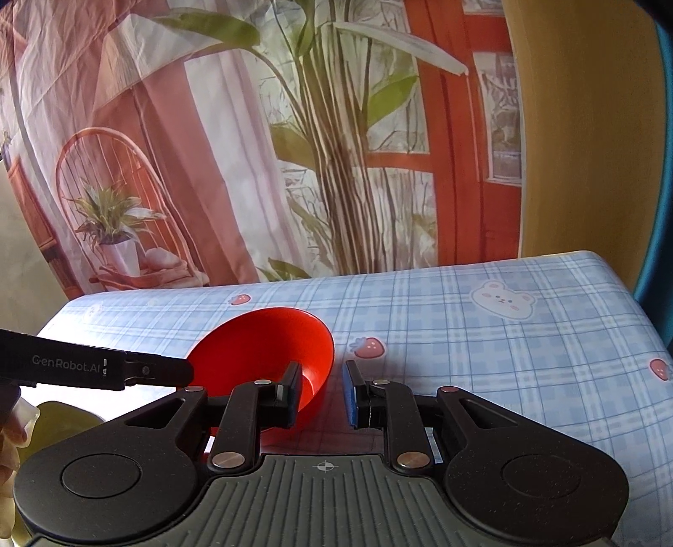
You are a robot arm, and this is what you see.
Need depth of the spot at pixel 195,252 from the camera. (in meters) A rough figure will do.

around 0.54 meters

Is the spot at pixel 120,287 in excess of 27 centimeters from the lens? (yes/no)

yes

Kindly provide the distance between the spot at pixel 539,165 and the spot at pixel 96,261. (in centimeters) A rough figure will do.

around 92 centimeters

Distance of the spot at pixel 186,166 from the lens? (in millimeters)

around 422 millimeters

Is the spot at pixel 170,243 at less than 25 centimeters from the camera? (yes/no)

no

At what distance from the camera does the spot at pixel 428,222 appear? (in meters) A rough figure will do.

around 0.36 meters

